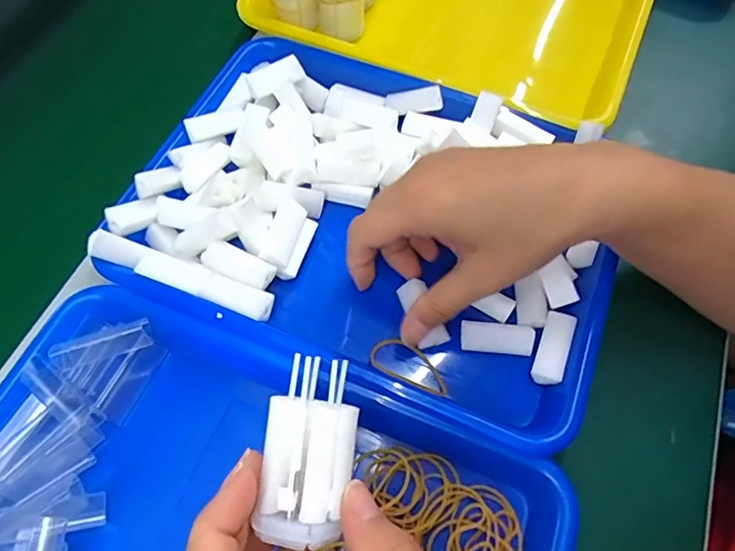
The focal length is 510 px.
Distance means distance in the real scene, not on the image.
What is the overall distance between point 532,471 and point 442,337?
3.79 inches

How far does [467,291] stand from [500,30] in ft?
1.536

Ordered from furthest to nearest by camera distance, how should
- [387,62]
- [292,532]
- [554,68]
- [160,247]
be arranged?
[387,62] → [554,68] → [160,247] → [292,532]

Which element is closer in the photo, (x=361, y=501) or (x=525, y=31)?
(x=361, y=501)

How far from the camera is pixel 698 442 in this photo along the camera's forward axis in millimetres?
320

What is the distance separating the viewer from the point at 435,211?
28.2cm

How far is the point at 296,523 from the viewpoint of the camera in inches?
7.96

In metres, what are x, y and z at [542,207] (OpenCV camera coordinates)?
(0.093, -0.036, 0.272)

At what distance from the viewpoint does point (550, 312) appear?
336mm

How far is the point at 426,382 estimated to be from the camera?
0.323 m

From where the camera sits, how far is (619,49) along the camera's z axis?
1.914 feet

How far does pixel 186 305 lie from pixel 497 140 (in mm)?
249

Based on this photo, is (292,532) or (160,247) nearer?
(292,532)

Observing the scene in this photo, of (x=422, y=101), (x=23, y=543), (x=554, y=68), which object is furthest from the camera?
(x=554, y=68)

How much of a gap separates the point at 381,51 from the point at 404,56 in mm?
33

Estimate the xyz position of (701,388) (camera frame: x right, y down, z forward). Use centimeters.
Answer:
(22.0, 7.4, 33.7)

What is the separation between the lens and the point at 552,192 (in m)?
0.270

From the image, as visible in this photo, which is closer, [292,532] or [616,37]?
[292,532]

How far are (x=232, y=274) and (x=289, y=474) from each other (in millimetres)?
161

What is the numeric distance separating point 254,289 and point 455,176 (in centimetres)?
14.5

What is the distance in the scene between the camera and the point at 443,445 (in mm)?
306

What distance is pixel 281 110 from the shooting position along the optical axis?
1.277 ft

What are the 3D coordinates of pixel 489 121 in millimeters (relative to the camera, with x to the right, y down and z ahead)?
(91, -115, 382)
